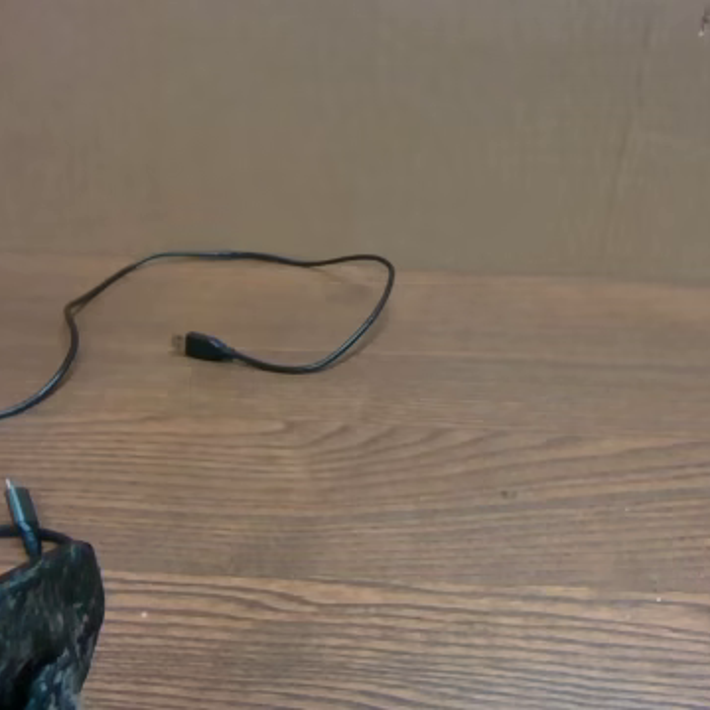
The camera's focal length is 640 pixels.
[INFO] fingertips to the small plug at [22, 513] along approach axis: 17.6 cm
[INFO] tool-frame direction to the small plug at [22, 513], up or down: down
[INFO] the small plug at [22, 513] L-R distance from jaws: left by 19.7 cm
